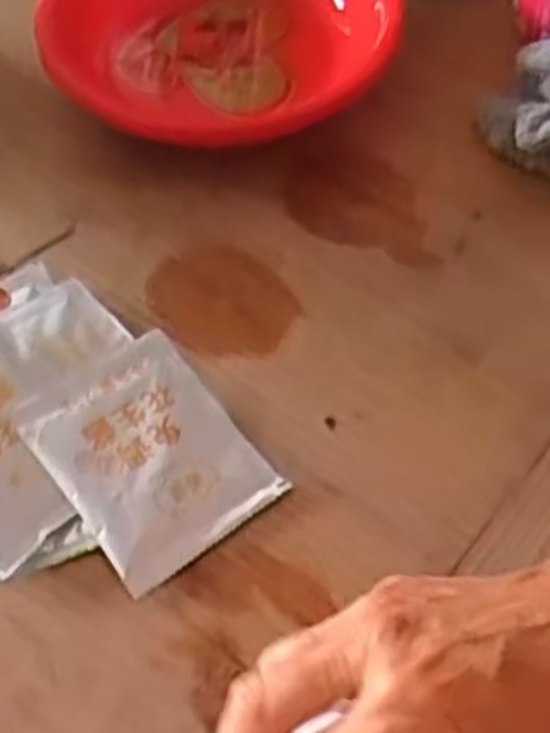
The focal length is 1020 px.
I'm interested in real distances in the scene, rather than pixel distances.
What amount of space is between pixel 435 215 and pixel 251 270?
96 mm

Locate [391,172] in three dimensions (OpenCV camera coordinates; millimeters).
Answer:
(60, -101, 532)

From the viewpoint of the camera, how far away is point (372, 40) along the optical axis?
0.508 meters

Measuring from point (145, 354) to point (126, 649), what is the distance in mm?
128

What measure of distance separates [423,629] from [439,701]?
0.083 feet

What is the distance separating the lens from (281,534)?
0.423 metres

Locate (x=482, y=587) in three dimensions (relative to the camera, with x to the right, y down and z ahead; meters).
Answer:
(0.066, 0.071, 0.336)

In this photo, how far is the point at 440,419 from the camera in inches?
18.09

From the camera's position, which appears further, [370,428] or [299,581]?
[370,428]

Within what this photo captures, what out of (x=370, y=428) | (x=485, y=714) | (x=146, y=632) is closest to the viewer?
(x=485, y=714)

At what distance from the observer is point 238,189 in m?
0.520

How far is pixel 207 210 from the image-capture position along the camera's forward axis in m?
0.514

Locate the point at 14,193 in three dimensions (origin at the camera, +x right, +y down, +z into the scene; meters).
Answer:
(-0.136, -0.091, 0.526)

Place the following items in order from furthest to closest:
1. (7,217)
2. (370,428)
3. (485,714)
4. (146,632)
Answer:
(7,217)
(370,428)
(146,632)
(485,714)

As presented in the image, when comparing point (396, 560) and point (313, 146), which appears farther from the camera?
point (313, 146)

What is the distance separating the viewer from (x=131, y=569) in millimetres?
406

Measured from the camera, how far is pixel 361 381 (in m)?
0.471

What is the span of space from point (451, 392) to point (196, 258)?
138 mm

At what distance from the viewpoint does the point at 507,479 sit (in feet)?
1.438

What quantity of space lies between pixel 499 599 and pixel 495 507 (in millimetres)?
110

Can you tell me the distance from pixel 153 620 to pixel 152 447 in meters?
0.071

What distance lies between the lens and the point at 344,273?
0.498 meters

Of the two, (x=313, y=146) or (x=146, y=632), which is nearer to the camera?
(x=146, y=632)
